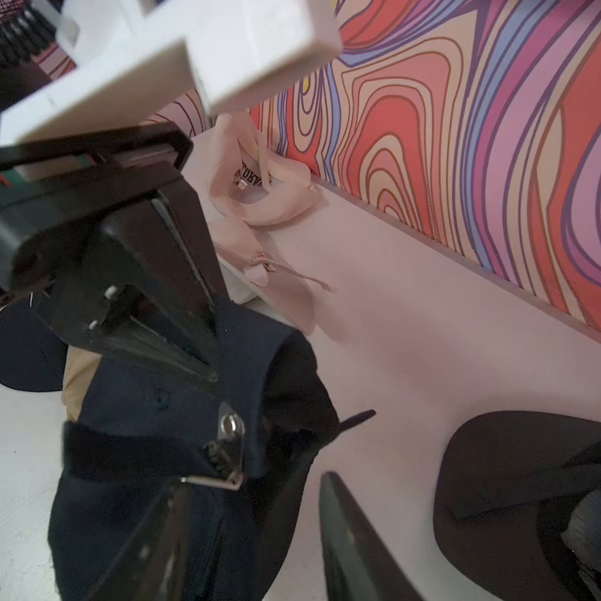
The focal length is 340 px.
Q: If I wanted my jaws lined up with the thin dark strap @ (568,481), how far would I slide sideways?
(a) 0.270 m to the right
(b) 0.270 m to the left
A: (a) 0.270 m to the right
Q: How much approach distance remains between the fingertips and the thin dark strap @ (568,481)?
(a) 0.288 m
(b) 0.612 m
(c) 0.136 m
(d) 1.299 m
A: (c) 0.136 m
